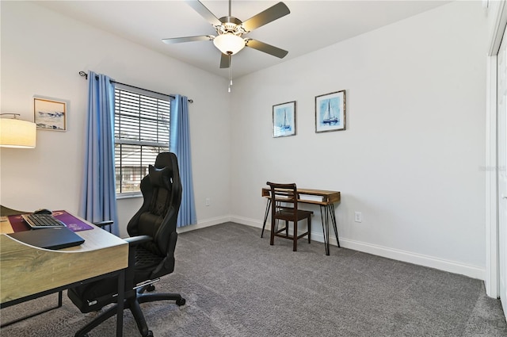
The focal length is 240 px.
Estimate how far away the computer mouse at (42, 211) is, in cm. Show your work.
Opposite edges: (33, 212), (52, 212)
Actual size ~ 14.4 cm
Size in the image = 52 - 33 = 19 px
Distance = focal length * actual size / size in the image = 240 * 14.4 / 19 = 181.9 cm
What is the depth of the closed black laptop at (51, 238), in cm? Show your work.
Opposite edges: (9, 234), (84, 241)
Actual size ~ 36.1 cm
Size in the image = sqrt((84 - 9)**2 + (241 - 234)**2) = 75 px
Distance = focal length * actual size / size in the image = 240 * 36.1 / 75 = 115.5 cm
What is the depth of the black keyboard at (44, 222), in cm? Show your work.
Opposite edges: (22, 215), (66, 226)
Actual size ~ 29.5 cm
Size in the image = sqrt((66 - 22)**2 + (226 - 215)**2) = 45 px
Distance = focal length * actual size / size in the image = 240 * 29.5 / 45 = 157.3 cm
